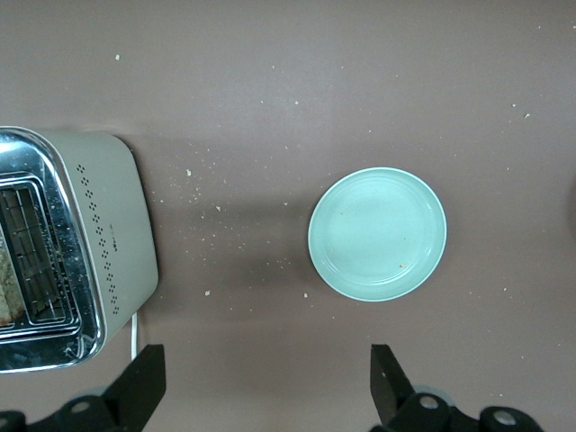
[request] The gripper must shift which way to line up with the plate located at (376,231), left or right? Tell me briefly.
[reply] It's right for the plate.
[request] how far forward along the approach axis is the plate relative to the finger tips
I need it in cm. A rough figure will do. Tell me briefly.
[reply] 35 centimetres from the fingertips.
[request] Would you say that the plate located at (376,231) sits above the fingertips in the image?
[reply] Yes.
